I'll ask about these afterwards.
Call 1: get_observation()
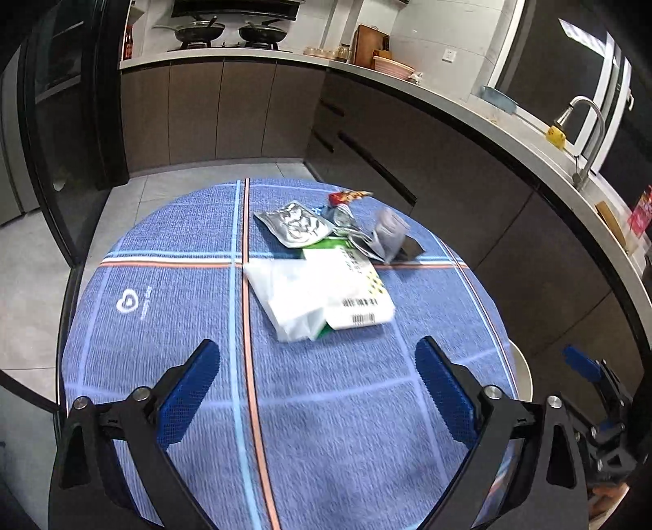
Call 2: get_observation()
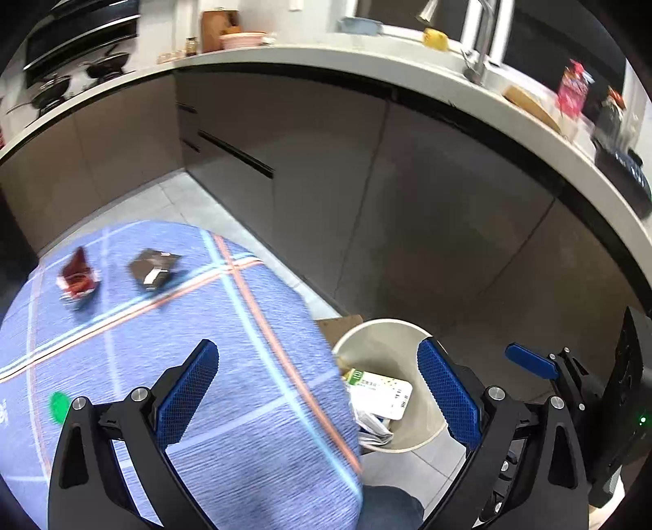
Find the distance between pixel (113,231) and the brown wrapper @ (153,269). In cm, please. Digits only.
16.3
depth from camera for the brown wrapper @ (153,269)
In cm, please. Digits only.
21.6
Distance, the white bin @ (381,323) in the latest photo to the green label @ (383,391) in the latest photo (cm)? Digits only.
14.5
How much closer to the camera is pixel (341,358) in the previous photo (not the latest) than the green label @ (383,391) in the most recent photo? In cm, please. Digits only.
17.3
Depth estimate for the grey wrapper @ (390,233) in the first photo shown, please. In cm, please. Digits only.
27.8
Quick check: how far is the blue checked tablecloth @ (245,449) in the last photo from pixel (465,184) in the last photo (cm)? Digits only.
46.2
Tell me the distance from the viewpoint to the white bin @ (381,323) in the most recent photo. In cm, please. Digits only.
35.1
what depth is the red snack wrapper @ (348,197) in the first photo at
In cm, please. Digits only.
31.2
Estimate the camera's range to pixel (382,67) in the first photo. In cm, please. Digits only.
114.2
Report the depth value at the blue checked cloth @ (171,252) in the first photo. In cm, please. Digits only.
25.1
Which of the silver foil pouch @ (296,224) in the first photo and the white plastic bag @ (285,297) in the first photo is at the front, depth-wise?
white plastic bag
